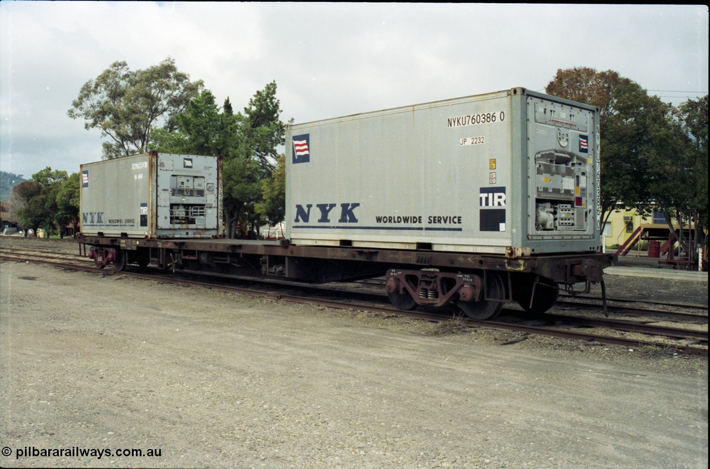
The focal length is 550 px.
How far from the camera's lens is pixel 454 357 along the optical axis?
736 centimetres

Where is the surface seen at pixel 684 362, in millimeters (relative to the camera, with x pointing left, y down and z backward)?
(-4356, 1685, -7219)

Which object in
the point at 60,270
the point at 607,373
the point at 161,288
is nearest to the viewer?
the point at 607,373

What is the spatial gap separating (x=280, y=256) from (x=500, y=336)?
5.84m

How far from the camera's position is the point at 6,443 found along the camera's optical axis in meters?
4.35

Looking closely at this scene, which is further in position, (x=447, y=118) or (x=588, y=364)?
(x=447, y=118)

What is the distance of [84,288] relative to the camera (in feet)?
48.1

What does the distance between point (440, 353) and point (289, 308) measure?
4.79 metres

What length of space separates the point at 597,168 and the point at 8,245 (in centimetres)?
4260

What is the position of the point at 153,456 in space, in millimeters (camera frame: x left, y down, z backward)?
(1541, 1695, -4176)

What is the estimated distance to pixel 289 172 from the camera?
1258 cm

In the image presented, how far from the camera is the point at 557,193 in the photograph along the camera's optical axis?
9.54m

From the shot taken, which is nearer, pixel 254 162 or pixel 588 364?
pixel 588 364

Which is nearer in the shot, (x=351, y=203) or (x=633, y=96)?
(x=351, y=203)

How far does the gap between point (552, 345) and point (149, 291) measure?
10.4 meters

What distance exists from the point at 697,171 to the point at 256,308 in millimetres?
18448

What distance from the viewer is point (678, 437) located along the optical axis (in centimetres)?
464

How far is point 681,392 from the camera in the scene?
5.89 meters

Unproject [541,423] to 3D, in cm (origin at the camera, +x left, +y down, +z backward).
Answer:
(-167, 170, -491)

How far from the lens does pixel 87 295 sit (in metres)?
13.2

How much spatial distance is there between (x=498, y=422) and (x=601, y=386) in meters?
1.81

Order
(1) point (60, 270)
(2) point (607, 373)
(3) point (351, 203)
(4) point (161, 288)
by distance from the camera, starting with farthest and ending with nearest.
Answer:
1. (1) point (60, 270)
2. (4) point (161, 288)
3. (3) point (351, 203)
4. (2) point (607, 373)

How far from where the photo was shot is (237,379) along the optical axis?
6.18 meters
